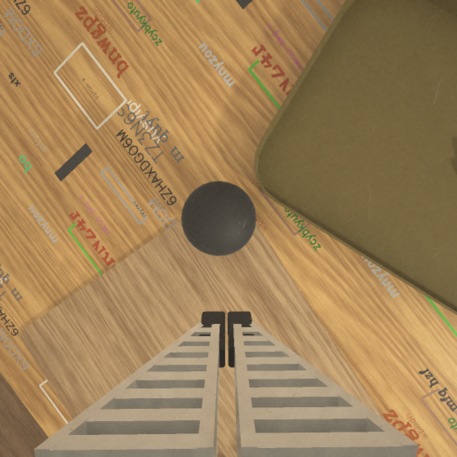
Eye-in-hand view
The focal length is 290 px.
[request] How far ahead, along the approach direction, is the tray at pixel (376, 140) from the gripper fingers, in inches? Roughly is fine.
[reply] Still 5 in.
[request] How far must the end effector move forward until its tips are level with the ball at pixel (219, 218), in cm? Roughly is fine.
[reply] Estimated 9 cm.
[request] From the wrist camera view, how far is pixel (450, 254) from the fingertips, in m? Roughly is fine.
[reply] Around 0.20 m to pixel (450, 254).
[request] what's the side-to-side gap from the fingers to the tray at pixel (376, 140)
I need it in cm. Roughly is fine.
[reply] About 12 cm to the right, I think.
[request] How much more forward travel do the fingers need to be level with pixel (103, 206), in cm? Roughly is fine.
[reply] Something like 16 cm.
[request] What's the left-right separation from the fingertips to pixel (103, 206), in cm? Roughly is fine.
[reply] About 11 cm to the left.
